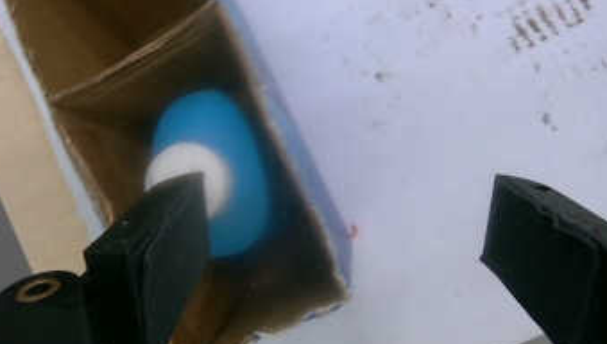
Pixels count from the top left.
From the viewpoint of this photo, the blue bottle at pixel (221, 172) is 159 mm away.
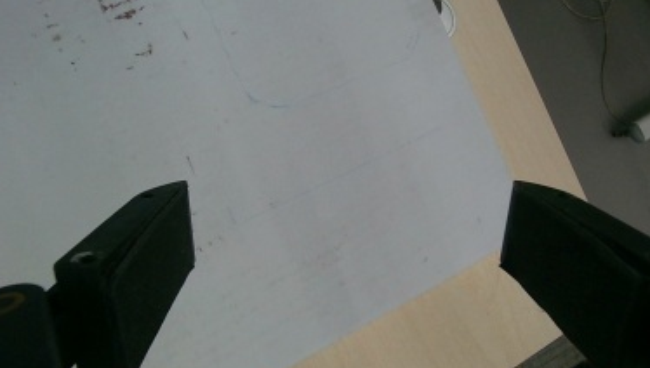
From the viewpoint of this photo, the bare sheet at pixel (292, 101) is 319 mm away.
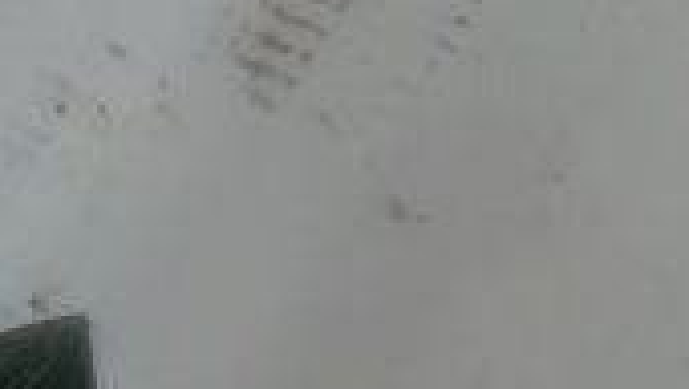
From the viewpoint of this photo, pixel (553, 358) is 321 mm away.
